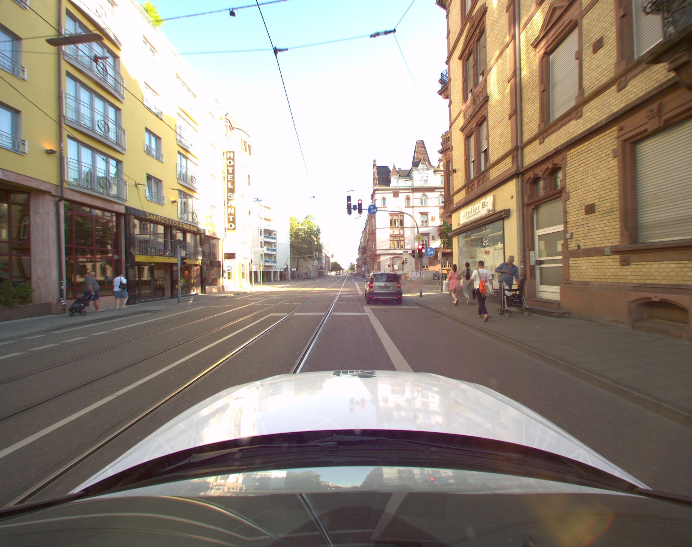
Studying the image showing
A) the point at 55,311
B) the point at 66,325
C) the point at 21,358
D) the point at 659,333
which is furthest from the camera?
the point at 55,311

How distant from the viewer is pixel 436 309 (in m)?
10.2

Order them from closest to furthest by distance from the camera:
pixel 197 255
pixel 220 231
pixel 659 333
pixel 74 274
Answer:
pixel 659 333 → pixel 74 274 → pixel 197 255 → pixel 220 231

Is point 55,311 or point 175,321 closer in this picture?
point 175,321

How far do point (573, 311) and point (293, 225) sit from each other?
224ft

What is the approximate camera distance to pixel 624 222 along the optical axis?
5585mm

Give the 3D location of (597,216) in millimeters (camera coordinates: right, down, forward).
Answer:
(5862, -1300, 6159)

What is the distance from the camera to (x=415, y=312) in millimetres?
10300

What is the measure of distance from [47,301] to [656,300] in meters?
19.0

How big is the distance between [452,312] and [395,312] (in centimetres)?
217

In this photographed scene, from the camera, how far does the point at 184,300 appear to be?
58.0 feet

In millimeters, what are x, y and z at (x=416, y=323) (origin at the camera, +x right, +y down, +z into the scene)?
(2048, 1586, 8023)

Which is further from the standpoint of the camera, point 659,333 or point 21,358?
point 21,358

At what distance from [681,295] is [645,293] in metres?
0.54

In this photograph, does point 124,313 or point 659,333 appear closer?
point 659,333

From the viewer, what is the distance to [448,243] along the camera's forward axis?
41.7 m

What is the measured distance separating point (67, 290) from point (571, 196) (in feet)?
61.2

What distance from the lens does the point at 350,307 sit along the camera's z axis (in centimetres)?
1183

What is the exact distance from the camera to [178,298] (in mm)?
18187

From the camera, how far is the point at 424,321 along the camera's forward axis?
8437 millimetres

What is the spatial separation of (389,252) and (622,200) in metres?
43.0

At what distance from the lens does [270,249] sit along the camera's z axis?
2373 inches

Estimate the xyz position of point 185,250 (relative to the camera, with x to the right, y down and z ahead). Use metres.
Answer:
(-11.70, -1.48, 18.29)
